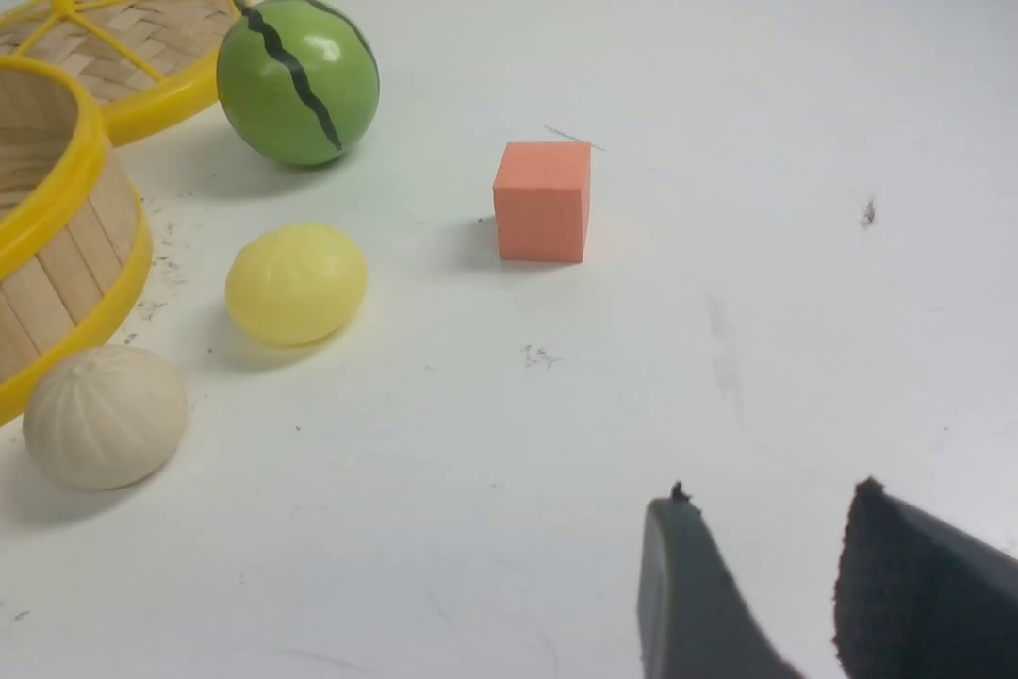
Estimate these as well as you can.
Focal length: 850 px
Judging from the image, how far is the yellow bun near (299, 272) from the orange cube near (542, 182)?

3.8 in.

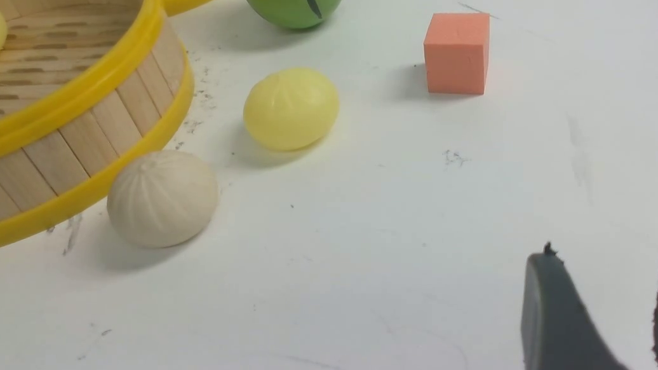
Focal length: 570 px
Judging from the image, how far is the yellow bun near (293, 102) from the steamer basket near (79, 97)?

4.2 in.

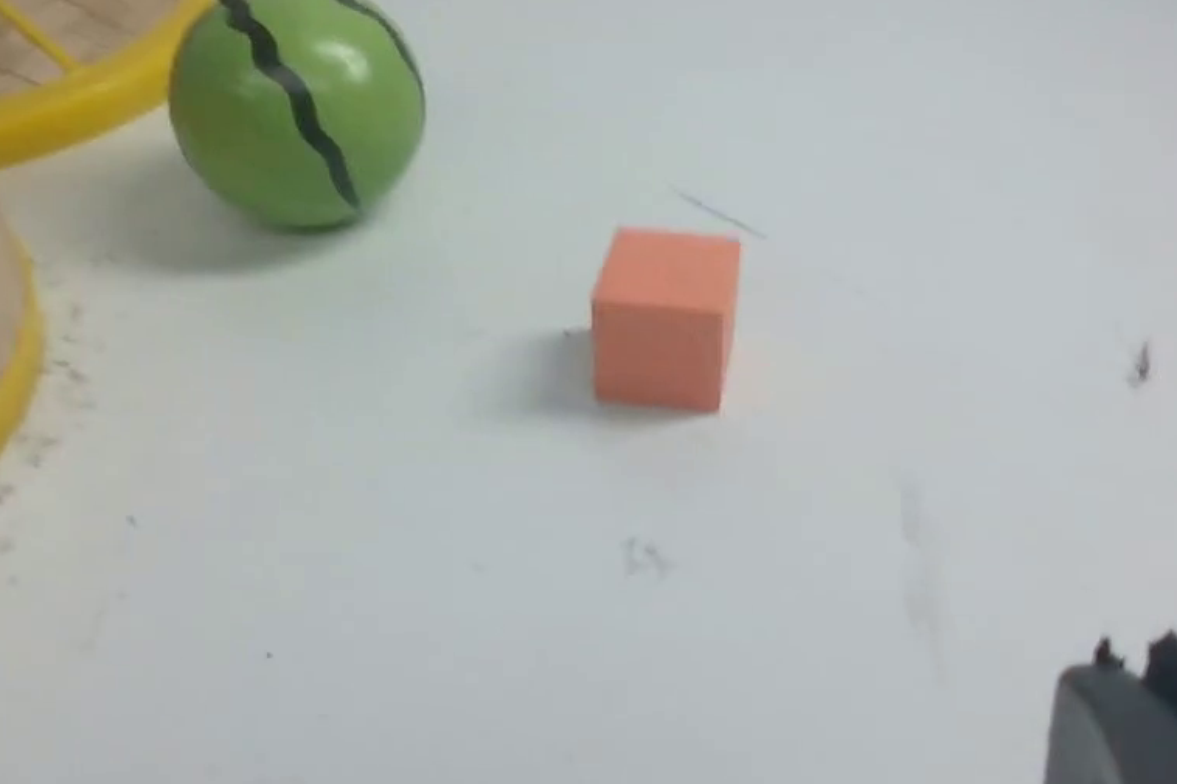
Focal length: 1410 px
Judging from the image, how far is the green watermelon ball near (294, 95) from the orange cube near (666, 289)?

4.8 in.

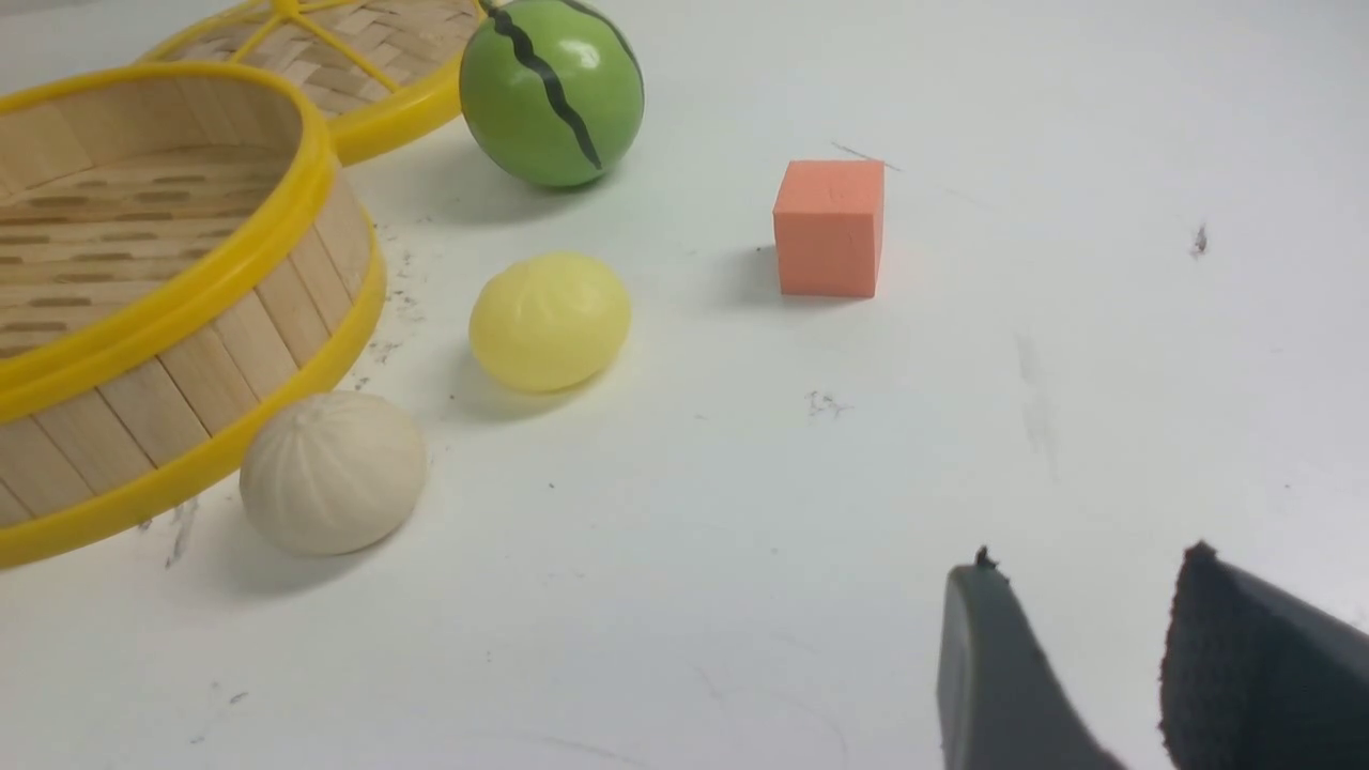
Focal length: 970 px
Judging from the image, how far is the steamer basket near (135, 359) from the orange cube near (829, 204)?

8.5 in.

